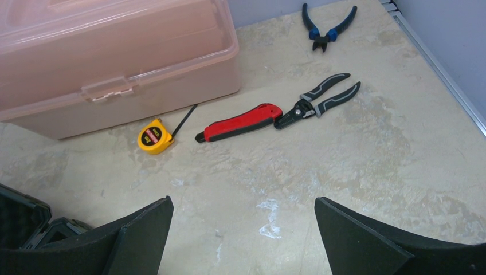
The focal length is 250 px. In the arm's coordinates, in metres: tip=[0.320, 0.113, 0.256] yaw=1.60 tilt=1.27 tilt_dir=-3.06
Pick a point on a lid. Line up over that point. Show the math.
Lid: at (86, 48)
Where the gripper would land: (276, 250)
Offset right in the image ~ -0.229 m
Offset up in the image ~ 0.242 m
Image right, in the arm's axes = (cos(yaw), sin(yaw)) = (cos(1.60), sin(1.60)) = (-0.029, 1.000)
Image up, in the arm's axes = (-sin(yaw), cos(yaw)) = (-1.000, -0.029)
Move = offset right * image right + offset up * image up = -0.229 * (-0.029, 1.000) + 0.242 * (-1.000, -0.029) = (-0.235, -0.236) m
Target = tip + move = (0.320, 0.113) + (-0.235, -0.236) = (0.085, -0.123) m
Length of the move = sqrt((-0.235)**2 + (-0.236)**2) = 0.333 m
Already lined up (within 0.02 m)? 0.333 >= 0.02, so no
